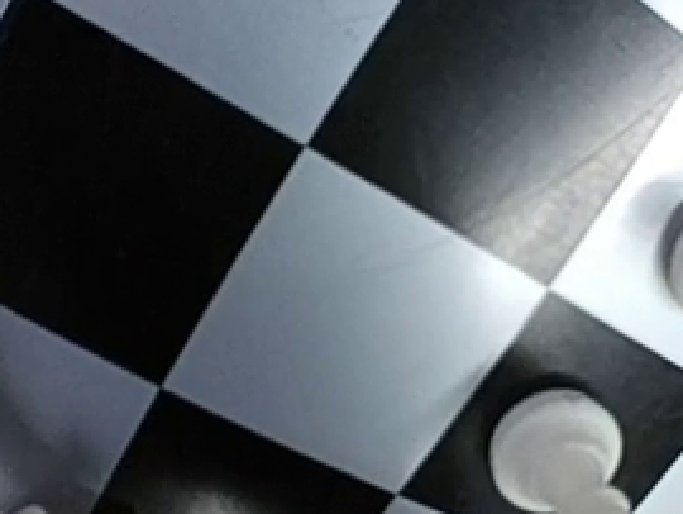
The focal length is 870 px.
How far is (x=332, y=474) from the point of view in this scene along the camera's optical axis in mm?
101

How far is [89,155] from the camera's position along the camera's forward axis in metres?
0.085

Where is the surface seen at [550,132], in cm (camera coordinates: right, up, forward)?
(2.2, 1.3, 8.8)

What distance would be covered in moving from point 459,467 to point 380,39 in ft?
0.170

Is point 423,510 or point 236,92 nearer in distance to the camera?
point 236,92

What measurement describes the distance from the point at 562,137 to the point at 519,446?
35 mm

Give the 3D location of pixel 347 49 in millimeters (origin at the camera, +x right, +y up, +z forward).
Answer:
(0, 20, 83)

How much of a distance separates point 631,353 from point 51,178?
68 millimetres

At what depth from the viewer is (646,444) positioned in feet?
0.344

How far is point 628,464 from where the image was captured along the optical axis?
0.347 ft

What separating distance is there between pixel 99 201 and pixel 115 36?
1.7 centimetres

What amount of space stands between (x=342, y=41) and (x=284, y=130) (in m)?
0.010

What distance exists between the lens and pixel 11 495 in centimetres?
9.9

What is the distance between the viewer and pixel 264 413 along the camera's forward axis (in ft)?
0.320

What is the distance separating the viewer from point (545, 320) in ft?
0.317

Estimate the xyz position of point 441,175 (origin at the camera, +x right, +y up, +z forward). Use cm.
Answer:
(1.0, 0.8, 8.9)

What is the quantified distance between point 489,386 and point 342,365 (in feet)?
0.057

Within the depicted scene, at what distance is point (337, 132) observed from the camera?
8.6 cm

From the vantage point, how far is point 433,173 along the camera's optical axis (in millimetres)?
89

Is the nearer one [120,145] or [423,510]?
[120,145]
